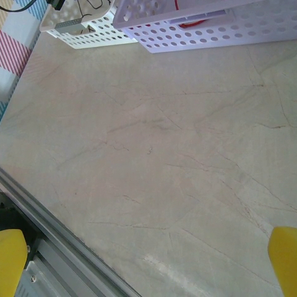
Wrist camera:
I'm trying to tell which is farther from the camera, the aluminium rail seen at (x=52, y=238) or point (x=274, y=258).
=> the aluminium rail seen at (x=52, y=238)
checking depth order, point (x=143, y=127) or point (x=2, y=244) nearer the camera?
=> point (x=2, y=244)
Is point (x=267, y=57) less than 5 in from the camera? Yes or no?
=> no
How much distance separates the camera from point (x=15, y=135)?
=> 22.7 in
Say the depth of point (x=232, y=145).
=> 10.8 in
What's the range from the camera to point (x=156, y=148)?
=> 13.1 in
